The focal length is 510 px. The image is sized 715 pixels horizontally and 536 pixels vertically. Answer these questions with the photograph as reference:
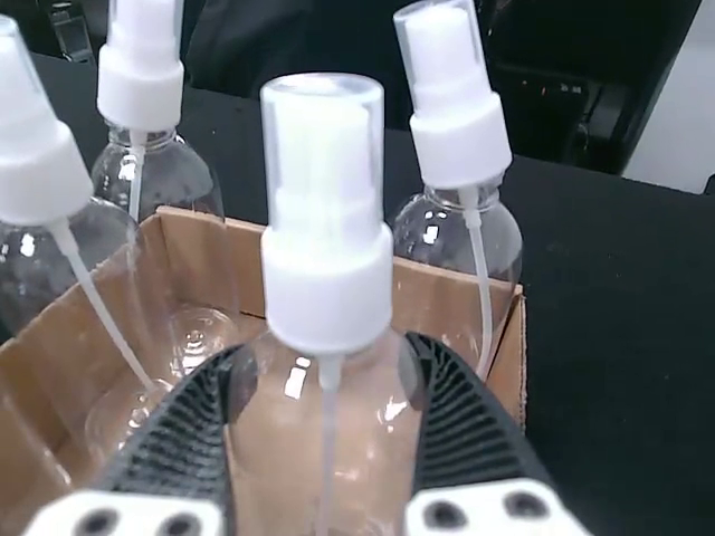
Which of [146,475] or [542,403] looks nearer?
[146,475]

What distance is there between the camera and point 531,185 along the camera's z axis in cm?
32.2

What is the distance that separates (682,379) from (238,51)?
1.721 ft

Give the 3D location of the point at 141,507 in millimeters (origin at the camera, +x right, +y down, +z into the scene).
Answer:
(-30, 35, 74)

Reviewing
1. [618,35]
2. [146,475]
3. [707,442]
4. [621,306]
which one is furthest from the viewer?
[618,35]

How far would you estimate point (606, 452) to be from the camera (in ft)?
0.630

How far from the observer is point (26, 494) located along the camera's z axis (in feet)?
0.579

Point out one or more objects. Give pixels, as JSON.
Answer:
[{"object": "bottle", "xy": [323, 279]}]

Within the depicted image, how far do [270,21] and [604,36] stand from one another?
107.8 cm

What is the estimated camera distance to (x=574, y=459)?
0.190m

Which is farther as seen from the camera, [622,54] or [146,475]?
[622,54]

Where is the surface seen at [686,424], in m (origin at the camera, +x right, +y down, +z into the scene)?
(0.133, 0.064, 0.202)

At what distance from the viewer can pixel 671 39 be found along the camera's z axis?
127.5 cm

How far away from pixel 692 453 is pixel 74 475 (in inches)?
9.07

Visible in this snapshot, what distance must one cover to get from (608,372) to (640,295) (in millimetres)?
58

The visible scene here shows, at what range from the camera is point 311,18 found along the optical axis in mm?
554

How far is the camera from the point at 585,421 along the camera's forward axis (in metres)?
0.202

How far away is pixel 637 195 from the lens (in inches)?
12.48
